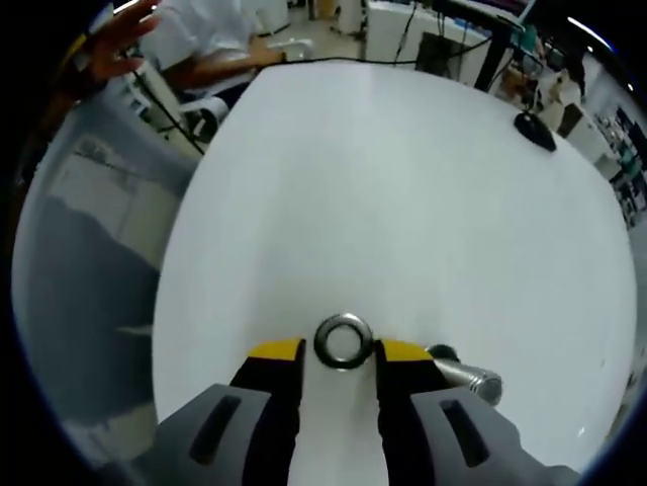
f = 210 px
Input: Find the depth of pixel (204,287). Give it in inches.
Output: 5.2 inches
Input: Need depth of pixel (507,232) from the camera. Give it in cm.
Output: 13.8 centimeters
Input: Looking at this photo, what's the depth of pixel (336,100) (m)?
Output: 0.196 meters
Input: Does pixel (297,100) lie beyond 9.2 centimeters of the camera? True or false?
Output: true
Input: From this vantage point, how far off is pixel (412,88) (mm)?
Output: 209 millimeters
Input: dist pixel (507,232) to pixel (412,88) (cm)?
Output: 21.2 centimeters
